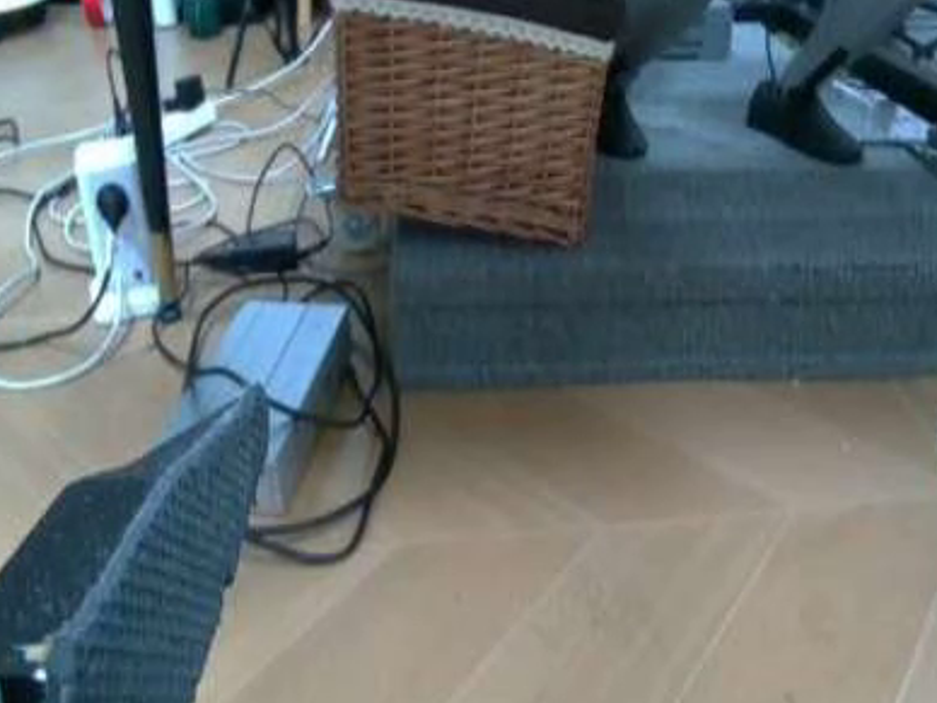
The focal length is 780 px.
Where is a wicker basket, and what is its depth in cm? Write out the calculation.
Location: (467, 107)
Opposite edges: (341, 98), (595, 141)
Size in the image = sqrt((595 - 341)^2 + (141 - 98)^2) = 258 px
Actual size ≈ 28.8 cm
Distance = focal length * actual size / size in the image = 780 * 28.8 / 258 = 87.1 cm
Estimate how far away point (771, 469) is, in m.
0.845
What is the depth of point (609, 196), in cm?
105.0
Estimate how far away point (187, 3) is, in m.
2.080
